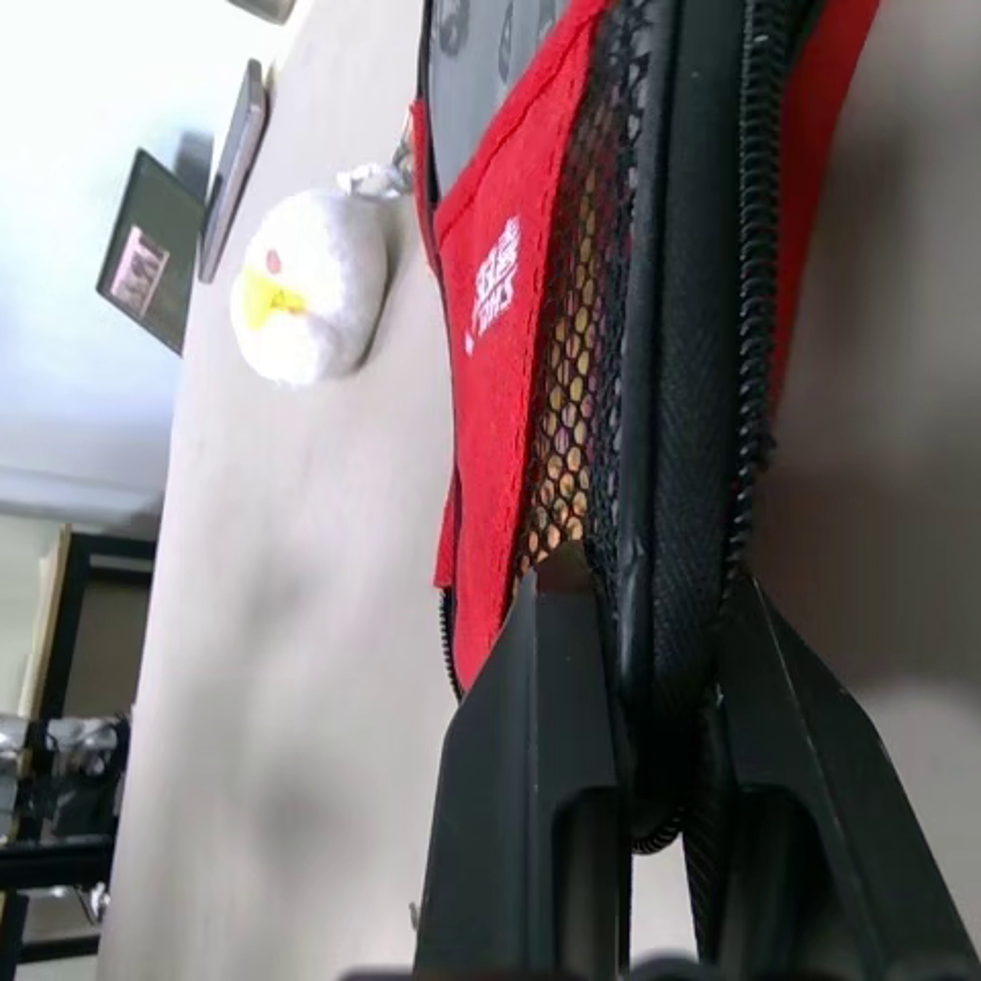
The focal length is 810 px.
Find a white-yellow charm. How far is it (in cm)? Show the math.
Pixel: (313, 281)
Edge pixels: (279, 381), (342, 191)
Size in the image = sqrt((342 - 279)^2 + (381 - 191)^2) = 200 px
True size ≈ 7.7 cm
Distance = focal length * true size / size in the image = 810 * 7.7 / 200 = 31.2 cm
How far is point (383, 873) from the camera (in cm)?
24.1
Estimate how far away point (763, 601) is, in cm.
7.6
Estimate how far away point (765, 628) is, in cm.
7.3
